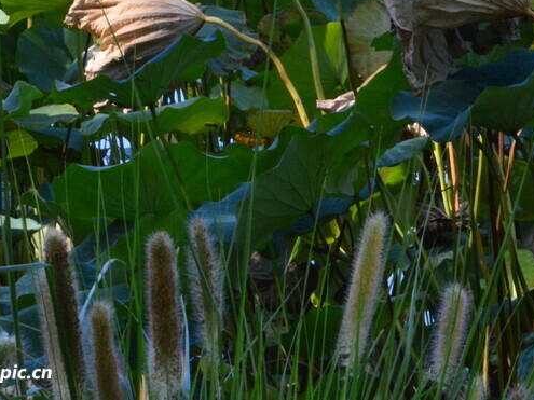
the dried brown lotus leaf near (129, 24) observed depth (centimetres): 311.9
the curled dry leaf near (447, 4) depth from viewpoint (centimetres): 280.0
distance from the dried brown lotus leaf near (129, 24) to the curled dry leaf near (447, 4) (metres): 0.587
